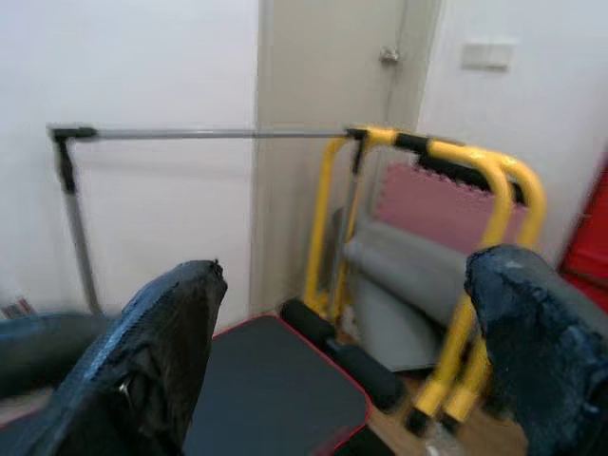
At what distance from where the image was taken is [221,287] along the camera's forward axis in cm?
10.3

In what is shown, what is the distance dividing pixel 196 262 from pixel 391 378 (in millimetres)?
611

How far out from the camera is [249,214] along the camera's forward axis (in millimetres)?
1091

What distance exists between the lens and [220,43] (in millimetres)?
874

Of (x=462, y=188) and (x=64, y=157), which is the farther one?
(x=462, y=188)

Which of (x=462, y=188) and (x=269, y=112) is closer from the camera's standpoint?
(x=269, y=112)

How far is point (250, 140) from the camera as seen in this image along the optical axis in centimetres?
101.1

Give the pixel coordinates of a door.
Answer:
[332,114]

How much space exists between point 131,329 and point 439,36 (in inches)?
58.03

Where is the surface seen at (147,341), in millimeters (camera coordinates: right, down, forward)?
(-27, 21, 68)

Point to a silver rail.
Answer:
(218, 133)

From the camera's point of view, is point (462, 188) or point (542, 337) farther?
point (462, 188)

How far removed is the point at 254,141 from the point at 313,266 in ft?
1.611

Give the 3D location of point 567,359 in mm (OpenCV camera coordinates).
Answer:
(45, 23, 65)

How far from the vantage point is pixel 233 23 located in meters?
0.875

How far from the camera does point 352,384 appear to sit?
1.972 feet

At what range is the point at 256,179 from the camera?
106.1 centimetres

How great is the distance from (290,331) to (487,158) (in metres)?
0.598

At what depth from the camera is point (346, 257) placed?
1.216 m
